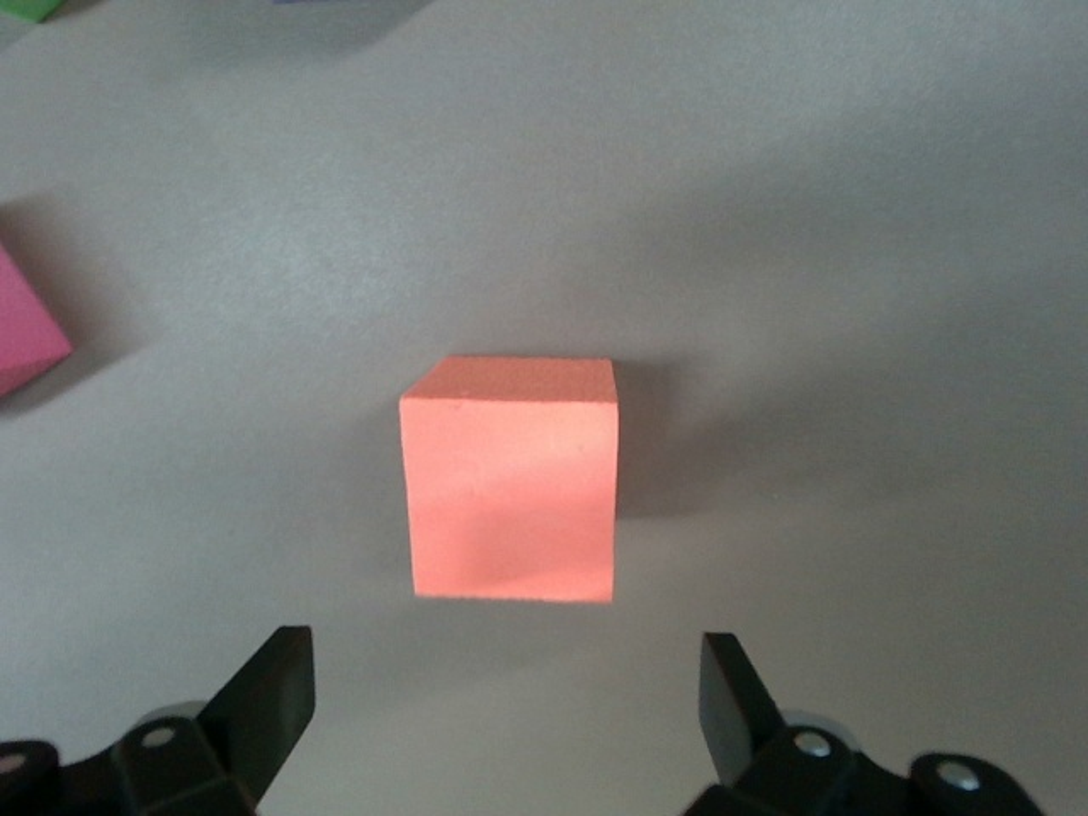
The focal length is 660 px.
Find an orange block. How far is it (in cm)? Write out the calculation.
Pixel: (510, 485)
Endpoints: (404, 474), (615, 481)
Size in the image = sqrt((615 - 404)**2 + (481 - 474)**2) = 211 px
Physical size ~ 5.9 cm
Depth = focal length * physical size / size in the image = 660 * 5.9 / 211 = 18.5 cm
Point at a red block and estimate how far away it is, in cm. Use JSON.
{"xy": [26, 332], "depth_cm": 23.0}
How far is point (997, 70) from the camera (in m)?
0.200
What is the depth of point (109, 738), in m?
0.296
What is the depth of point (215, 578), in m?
0.269
